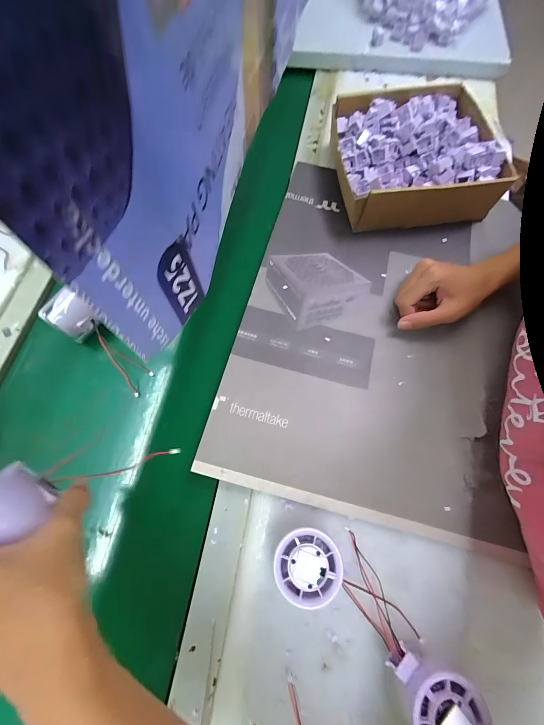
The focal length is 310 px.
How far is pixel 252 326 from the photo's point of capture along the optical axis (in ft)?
1.267

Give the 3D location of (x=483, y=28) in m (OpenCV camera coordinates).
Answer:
(0.399, -0.631, 0.579)

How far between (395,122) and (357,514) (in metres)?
0.525

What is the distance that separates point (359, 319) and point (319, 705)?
0.384m

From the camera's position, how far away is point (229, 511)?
0.324 meters

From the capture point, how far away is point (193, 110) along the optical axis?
10.8 centimetres

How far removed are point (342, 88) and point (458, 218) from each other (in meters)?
0.385

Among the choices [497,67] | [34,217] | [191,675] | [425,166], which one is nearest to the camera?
[34,217]

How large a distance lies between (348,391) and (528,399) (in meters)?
0.167

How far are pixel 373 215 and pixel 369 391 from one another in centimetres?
24.3

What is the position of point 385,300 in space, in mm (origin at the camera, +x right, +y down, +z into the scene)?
(151, -83, 408)

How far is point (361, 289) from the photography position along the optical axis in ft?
1.363

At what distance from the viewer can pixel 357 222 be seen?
432mm

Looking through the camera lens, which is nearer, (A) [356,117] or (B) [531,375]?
(B) [531,375]

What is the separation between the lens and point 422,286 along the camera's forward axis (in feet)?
1.175

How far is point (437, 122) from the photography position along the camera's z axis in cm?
44.1

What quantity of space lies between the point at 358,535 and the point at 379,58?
0.801m

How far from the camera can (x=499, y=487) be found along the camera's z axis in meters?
0.316

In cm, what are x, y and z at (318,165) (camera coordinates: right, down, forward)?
(7.5, -32.0, 49.8)

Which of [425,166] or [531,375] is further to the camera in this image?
[425,166]

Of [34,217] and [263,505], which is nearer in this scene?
[34,217]

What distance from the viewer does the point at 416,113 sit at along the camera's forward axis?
457 millimetres

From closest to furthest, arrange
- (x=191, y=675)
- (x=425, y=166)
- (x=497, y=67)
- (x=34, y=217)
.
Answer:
(x=34, y=217), (x=191, y=675), (x=425, y=166), (x=497, y=67)
